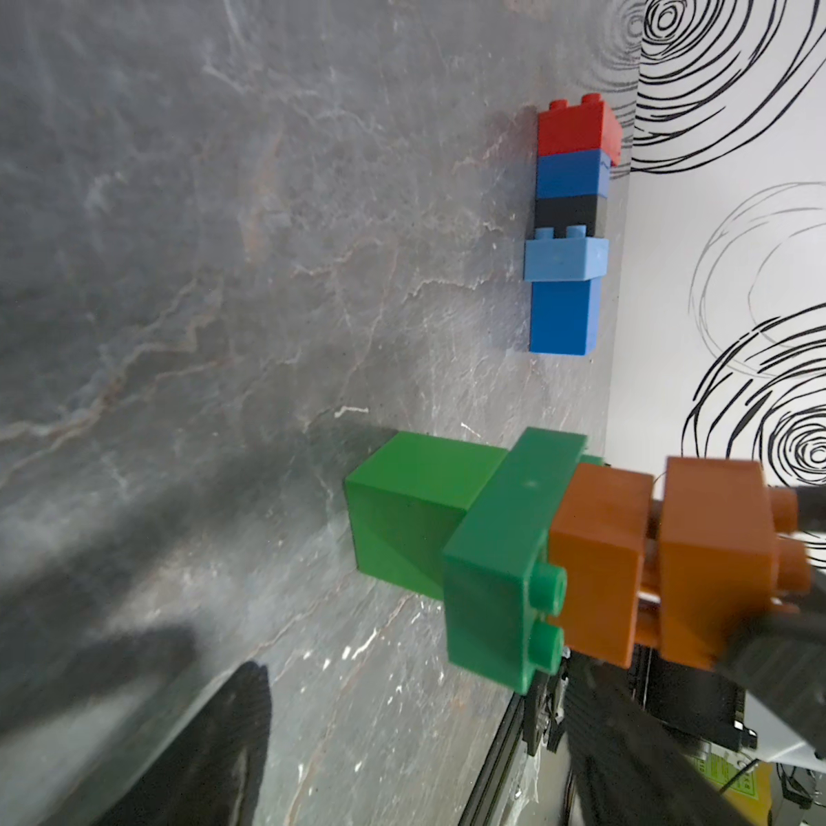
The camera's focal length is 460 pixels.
the move, not forward, that aims the claw at the green square brick near <409, 508> in centimetres?
=> 0.1 cm to the left; 1.2 cm up.
From the tips of the fingers, how far forward along the approach axis is the green square brick near <409, 508>?
(a) 2.0 cm (b) 3.8 cm
=> (b)
Exercise: find the lateral displacement from the fingertips to the top orange-brown brick near <710, 559>.
(a) 5.5 cm to the left (b) 5.5 cm to the right
=> (b)
